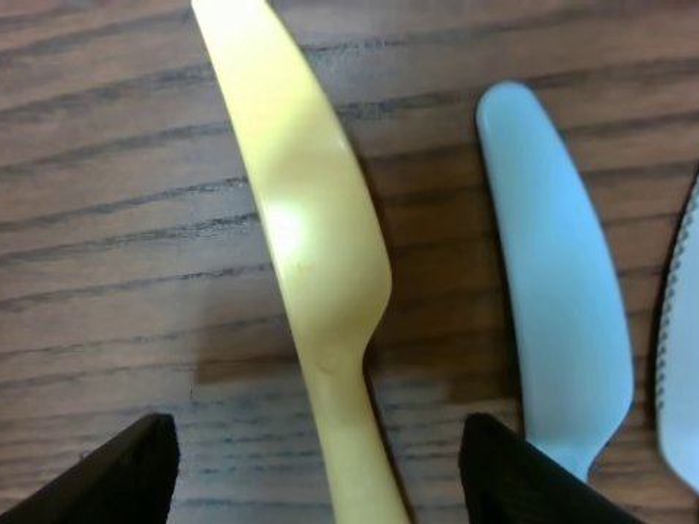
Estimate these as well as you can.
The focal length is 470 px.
> What's the range from the camera to the yellow knife @ column 302, row 219?
9.6 cm.
> What's the range from the camera to the spot at column 682, row 322?
10.6 cm.
> What's the range from the camera to the spot at column 187, row 197?
9.7 cm.
> What's the range from the camera to the spot at column 666, row 216?
10.1 cm.
